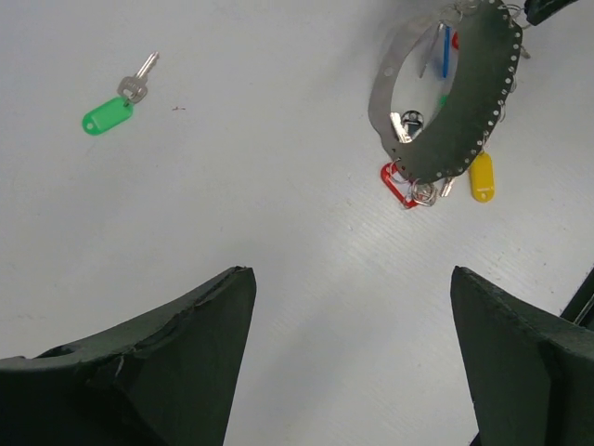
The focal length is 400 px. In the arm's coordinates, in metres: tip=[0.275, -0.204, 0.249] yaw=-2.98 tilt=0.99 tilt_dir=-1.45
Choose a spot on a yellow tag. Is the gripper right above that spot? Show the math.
Yellow tag: pixel (483, 177)
Going straight down, the gripper lands at: (338, 272)
Offset right in the image ≈ 0.136 m
Offset up in the image ≈ 0.089 m
Image right, in the arm's axes = (cos(yaw), sin(yaw)) = (cos(-2.98), sin(-2.98)) = (-0.987, -0.161)
Image up, in the arm's axes = (-sin(yaw), cos(yaw)) = (0.161, -0.987)
Move = offset right × image right + offset up × image up = 0.136 × (-0.987, -0.161) + 0.089 × (0.161, -0.987) = (-0.120, -0.110) m
Goal = tip + move = (0.275, -0.204) + (-0.120, -0.110) = (0.155, -0.314) m
Distance to move = √((-0.120)² + (-0.110)²) = 0.163 m
Lined up (within 0.02 m)? 0.163 ≥ 0.02, so no
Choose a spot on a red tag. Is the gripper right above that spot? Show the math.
Red tag: pixel (399, 182)
Going straight down, the gripper lands at: (338, 272)
Offset right in the image ≈ 0.057 m
Offset up in the image ≈ 0.085 m
Image right, in the arm's axes = (cos(yaw), sin(yaw)) = (cos(-2.98), sin(-2.98)) = (-0.987, -0.161)
Image up, in the arm's axes = (-sin(yaw), cos(yaw)) = (0.161, -0.987)
Move = offset right × image right + offset up × image up = 0.057 × (-0.987, -0.161) + 0.085 × (0.161, -0.987) = (-0.043, -0.093) m
Goal = tip + move = (0.275, -0.204) + (-0.043, -0.093) = (0.232, -0.297) m
Distance to move = √((-0.043)² + (-0.093)²) = 0.102 m
Lined up (within 0.02 m)? 0.102 ≥ 0.02, so no
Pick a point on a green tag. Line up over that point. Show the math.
Green tag: pixel (107, 115)
Going straight down, the gripper lands at: (338, 272)
Offset right in the image ≈ -0.215 m
Offset up in the image ≈ 0.142 m
Image right, in the arm's axes = (cos(yaw), sin(yaw)) = (cos(-2.98), sin(-2.98)) = (-0.987, -0.161)
Image up, in the arm's axes = (-sin(yaw), cos(yaw)) = (0.161, -0.987)
Move = offset right × image right + offset up × image up = -0.215 × (-0.987, -0.161) + 0.142 × (0.161, -0.987) = (0.235, -0.106) m
Goal = tip + move = (0.275, -0.204) + (0.235, -0.106) = (0.510, -0.310) m
Distance to move = √(0.235² + (-0.106)²) = 0.258 m
Already lined up (within 0.02 m)? 0.258 ≥ 0.02, so no
